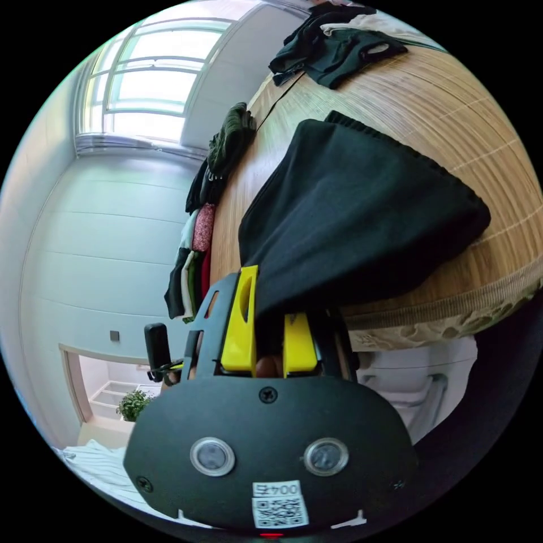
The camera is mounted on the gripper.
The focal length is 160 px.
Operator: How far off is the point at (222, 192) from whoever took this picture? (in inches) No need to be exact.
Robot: 30 in.
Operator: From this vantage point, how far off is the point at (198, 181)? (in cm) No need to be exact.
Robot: 79 cm.
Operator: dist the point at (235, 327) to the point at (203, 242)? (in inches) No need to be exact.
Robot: 33 in.
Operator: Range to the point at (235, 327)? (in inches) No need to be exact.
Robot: 3 in.
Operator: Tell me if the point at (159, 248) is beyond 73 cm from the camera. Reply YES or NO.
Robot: YES.
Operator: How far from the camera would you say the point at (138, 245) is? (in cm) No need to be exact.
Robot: 122 cm.
